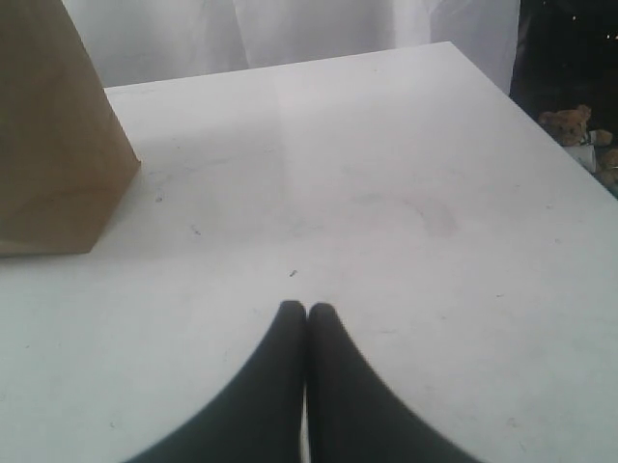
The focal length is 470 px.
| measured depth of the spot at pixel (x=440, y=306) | 309 millimeters |
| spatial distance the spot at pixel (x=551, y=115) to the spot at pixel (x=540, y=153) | 1195 millimeters |
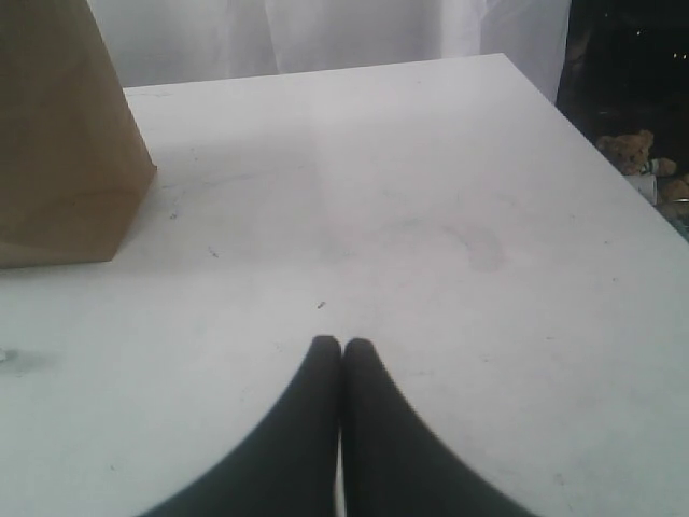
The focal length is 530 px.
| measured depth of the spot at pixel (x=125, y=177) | 447 millimeters |
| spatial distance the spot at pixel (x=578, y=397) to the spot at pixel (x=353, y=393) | 226 millimeters |
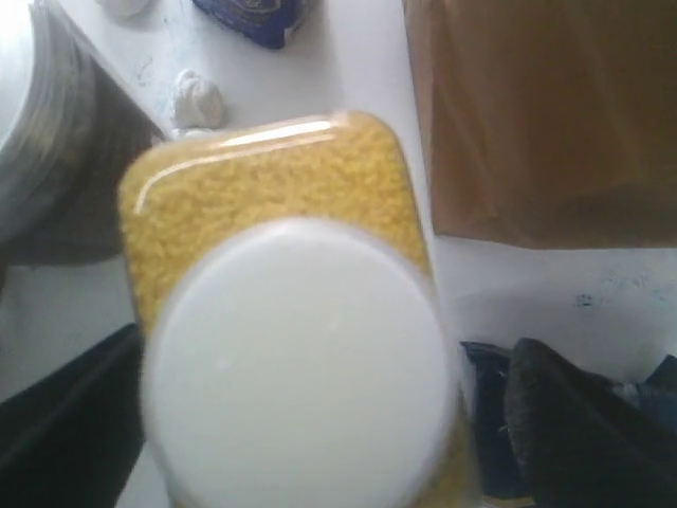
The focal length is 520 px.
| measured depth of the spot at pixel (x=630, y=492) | 68 millimeters |
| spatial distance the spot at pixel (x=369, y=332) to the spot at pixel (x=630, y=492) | 40 millimeters |
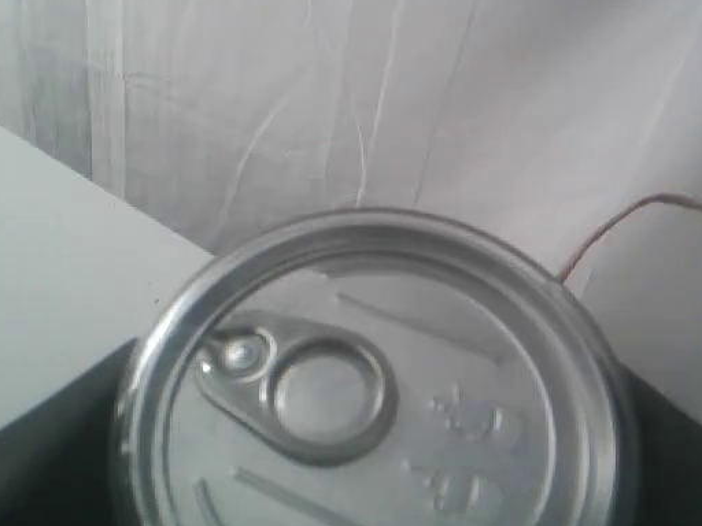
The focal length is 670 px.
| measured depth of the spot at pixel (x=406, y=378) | 93 millimeters |
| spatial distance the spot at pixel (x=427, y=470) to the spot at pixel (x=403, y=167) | 545 millimeters |
